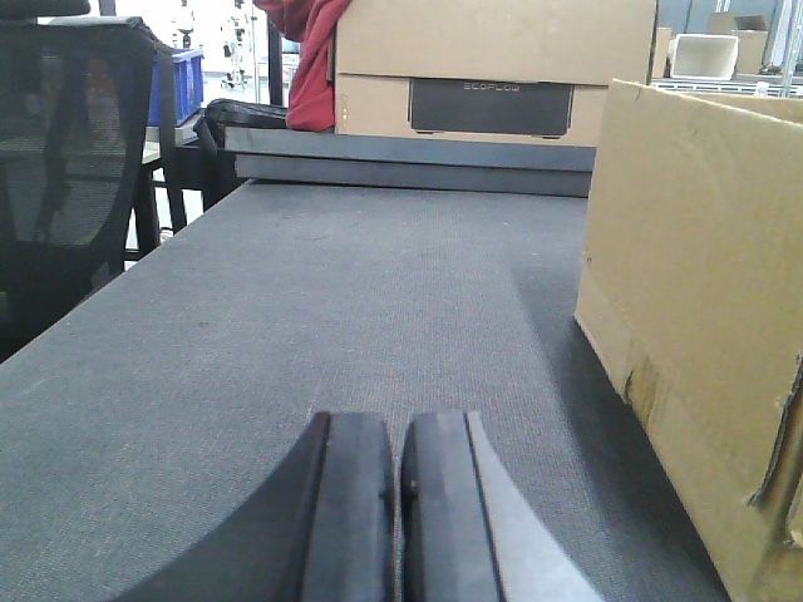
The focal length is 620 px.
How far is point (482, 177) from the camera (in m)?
0.96
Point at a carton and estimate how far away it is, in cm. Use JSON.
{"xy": [690, 312], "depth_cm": 31.2}
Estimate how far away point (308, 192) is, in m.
0.94
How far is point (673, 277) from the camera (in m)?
0.34
